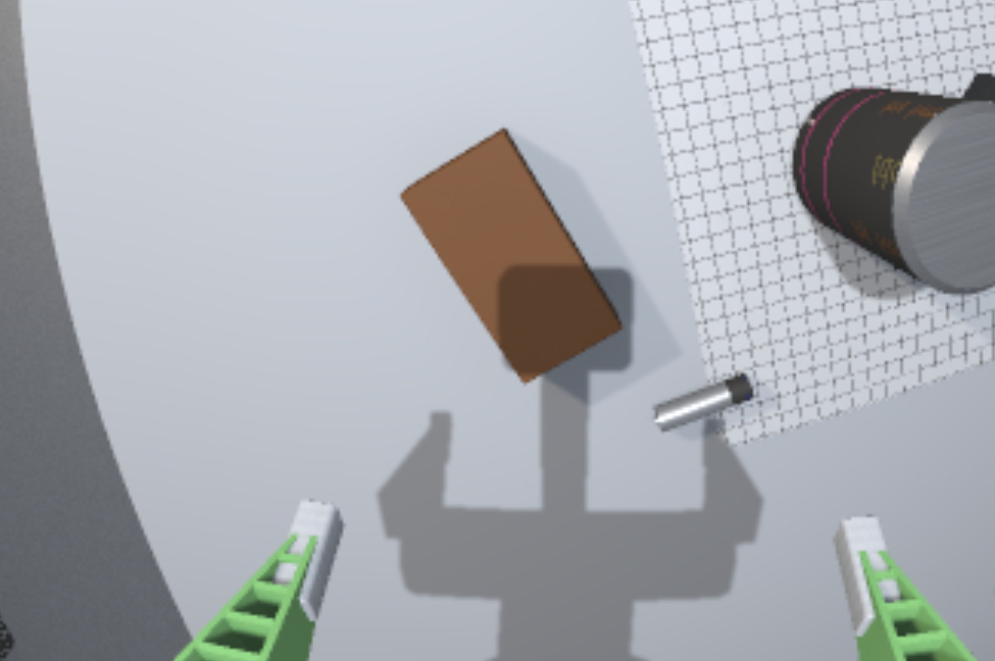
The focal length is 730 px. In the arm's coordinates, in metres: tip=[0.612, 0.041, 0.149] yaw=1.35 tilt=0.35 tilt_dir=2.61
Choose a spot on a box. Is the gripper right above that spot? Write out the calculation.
Box: at (512, 255)
Spot straight below the gripper: (547, 259)
Offset right in the image ≈ -0.016 m
Offset up in the image ≈ 0.002 m
Image right, in the arm's axes = (cos(yaw), sin(yaw)) = (cos(1.35), sin(1.35)) = (0.219, 0.976)
Image up, in the arm's axes = (-sin(yaw), cos(yaw)) = (-0.976, 0.219)
Move = offset right · image right + offset up · image up = -0.016 · (0.219, 0.976) + 0.002 · (-0.976, 0.219) = (-0.005, -0.015) m
New position = tip + move = (0.612, 0.041) + (-0.005, -0.015) = (0.607, 0.026) m
Distance to move = √((-0.005)² + (-0.015)²) = 0.016 m
Lined up (within 0.02 m)? 0.016 < 0.02, so yes
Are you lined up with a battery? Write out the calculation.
Battery: at (702, 402)
Spot straight below the gripper: (547, 259)
Offset right in the image ≈ 0.078 m
Offset up in the image ≈ -0.078 m
Image right, in the arm's axes = (cos(yaw), sin(yaw)) = (cos(1.35), sin(1.35)) = (0.219, 0.976)
Image up, in the arm's axes = (-sin(yaw), cos(yaw)) = (-0.976, 0.219)
Move = offset right · image right + offset up · image up = 0.078 · (0.219, 0.976) + (-0.078) · (-0.976, 0.219) = (0.093, 0.059) m
New position = tip + move = (0.612, 0.041) + (0.093, 0.059) = (0.705, 0.100) m
Distance to move = √(0.093² + 0.059²) = 0.110 m
Lined up (within 0.02 m)? 0.110 ≥ 0.02, so no
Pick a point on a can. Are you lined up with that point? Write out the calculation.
Can: at (926, 182)
Spot straight below the gripper: (547, 259)
Offset right in the image ≈ 0.127 m
Offset up in the image ≈ 0.051 m
Image right, in the arm's axes = (cos(yaw), sin(yaw)) = (cos(1.35), sin(1.35)) = (0.219, 0.976)
Image up, in the arm's axes = (-sin(yaw), cos(yaw)) = (-0.976, 0.219)
Move = offset right · image right + offset up · image up = 0.127 · (0.219, 0.976) + 0.051 · (-0.976, 0.219) = (-0.022, 0.135) m
New position = tip + move = (0.612, 0.041) + (-0.022, 0.135) = (0.590, 0.176) m
Distance to move = √((-0.022)² + 0.135²) = 0.137 m
Lined up (within 0.02 m)? 0.137 ≥ 0.02, so no
